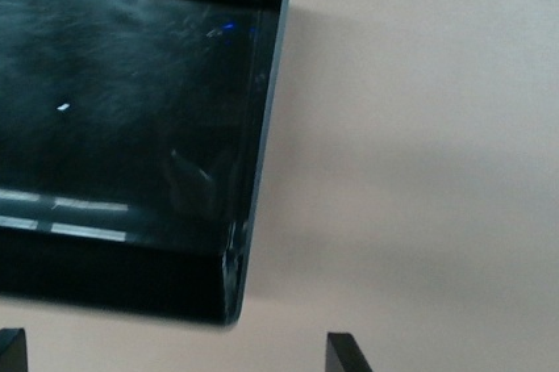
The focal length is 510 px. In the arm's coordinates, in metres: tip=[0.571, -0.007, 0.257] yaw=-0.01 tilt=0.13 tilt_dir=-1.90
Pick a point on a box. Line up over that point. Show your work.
Box: pixel (29, 118)
Where the gripper would land: (212, 154)
Offset right in the picture ≈ -0.152 m
Offset up in the picture ≈ 0.030 m
Picture right, in the arm's axes = (cos(yaw), sin(yaw)) = (cos(-0.01), sin(-0.01)) = (1.000, -0.010)
Picture up, in the arm's axes = (-sin(yaw), cos(yaw)) = (0.010, 1.000)
Move = offset right * picture right + offset up * picture up = -0.152 * (1.000, -0.010) + 0.030 * (0.010, 1.000) = (-0.152, 0.032) m
Target = tip + move = (0.571, -0.007) + (-0.152, 0.032) = (0.419, 0.025) m
Length of the move = sqrt((-0.152)^2 + 0.032^2) = 0.155 m
Lined up to begin with (within 0.02 m)? 0.155 >= 0.02, so no
